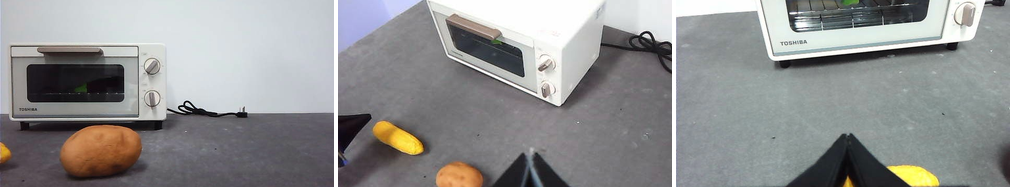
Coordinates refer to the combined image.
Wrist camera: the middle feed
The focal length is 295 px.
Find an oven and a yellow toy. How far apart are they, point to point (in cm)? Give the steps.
Oven: at (525, 11), depth ≈ 62.8 cm
Yellow toy: at (397, 137), depth ≈ 63.6 cm
Gap across the image ≈ 38.4 cm
Depth gap = 63.6 - 62.8 = 0.8 cm
Total distance = √(gap across the image² + depth gap²) = √(38.4² + 0.8²) = 38.4 cm
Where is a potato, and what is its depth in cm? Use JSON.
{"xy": [460, 180], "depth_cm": 54.7}
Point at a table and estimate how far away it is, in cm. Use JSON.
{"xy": [631, 129], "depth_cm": 66.3}
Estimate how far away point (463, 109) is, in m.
0.72
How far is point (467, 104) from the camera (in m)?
0.73
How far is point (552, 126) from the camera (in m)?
0.68
